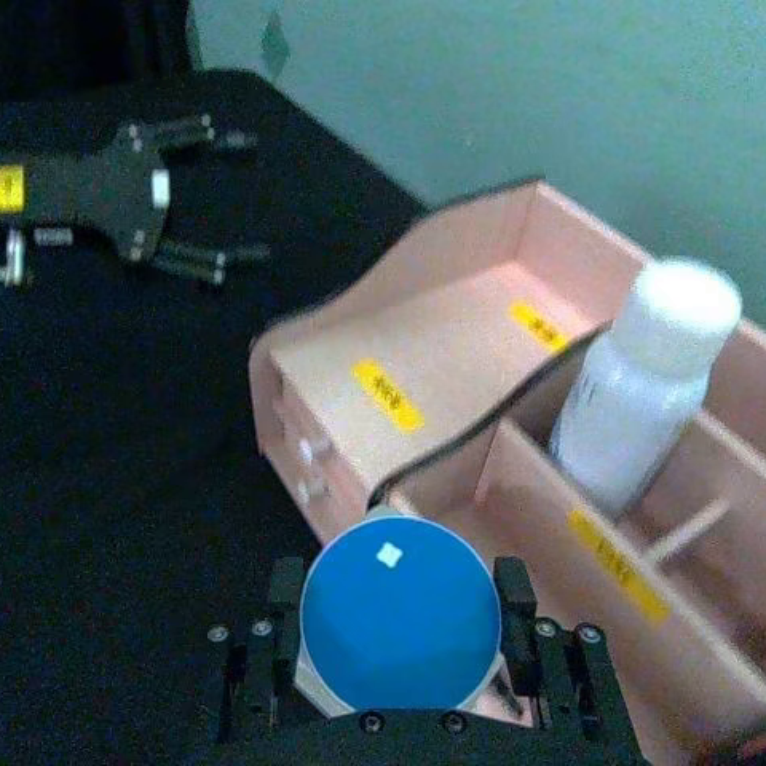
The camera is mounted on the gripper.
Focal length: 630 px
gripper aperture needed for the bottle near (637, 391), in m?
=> Roughly 0.043m
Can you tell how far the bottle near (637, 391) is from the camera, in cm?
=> Roughly 21.9cm
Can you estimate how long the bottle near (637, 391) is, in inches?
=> Roughly 3.8in
